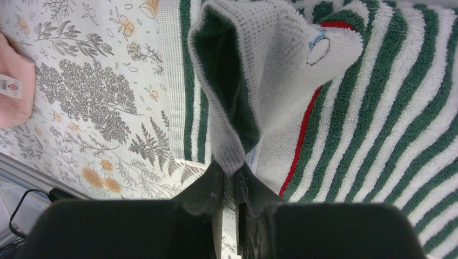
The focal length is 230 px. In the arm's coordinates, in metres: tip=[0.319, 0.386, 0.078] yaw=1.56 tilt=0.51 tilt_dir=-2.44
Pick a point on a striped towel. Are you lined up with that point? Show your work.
Striped towel: pixel (361, 147)
Going straight down, the gripper lands at: (255, 119)
Gap right in the image ≈ 0.083 m
Gap up in the image ≈ -0.007 m
Image right, in the arm's axes = (cos(yaw), sin(yaw)) = (cos(1.56), sin(1.56)) = (0.011, 1.000)
Image up, in the arm's axes = (-sin(yaw), cos(yaw)) = (-1.000, 0.011)
Move = gap right · image right + gap up · image up = 0.083 · (0.011, 1.000) + (-0.007) · (-1.000, 0.011) = (0.008, 0.083) m
Goal = tip + move = (0.319, 0.386) + (0.008, 0.083) = (0.327, 0.469) m
Length of the move = √(0.008² + 0.083²) = 0.083 m
Lined up (within 0.02 m)? 0.083 ≥ 0.02, so no
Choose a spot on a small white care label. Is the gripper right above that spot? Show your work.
Small white care label: pixel (10, 83)
Going straight down, the gripper lands at: (255, 119)
Gap right in the image ≈ -0.333 m
Gap up in the image ≈ -0.003 m
Image right, in the arm's axes = (cos(yaw), sin(yaw)) = (cos(1.56), sin(1.56)) = (0.011, 1.000)
Image up, in the arm's axes = (-sin(yaw), cos(yaw)) = (-1.000, 0.011)
Move = gap right · image right + gap up · image up = -0.333 · (0.011, 1.000) + (-0.003) · (-1.000, 0.011) = (-0.001, -0.333) m
Goal = tip + move = (0.319, 0.386) + (-0.001, -0.333) = (0.318, 0.053) m
Length of the move = √((-0.001)² + (-0.333)²) = 0.333 m
Lined up (within 0.02 m)? 0.333 ≥ 0.02, so no
